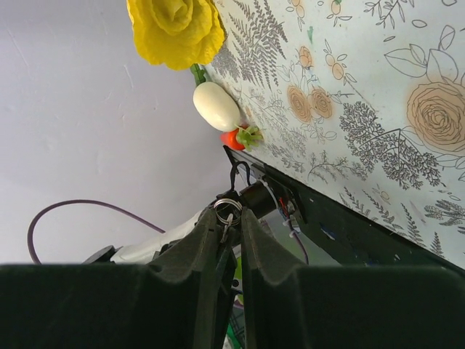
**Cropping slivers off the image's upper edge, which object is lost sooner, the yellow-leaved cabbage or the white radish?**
The yellow-leaved cabbage.

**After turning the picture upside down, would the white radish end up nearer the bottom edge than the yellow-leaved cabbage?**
No.

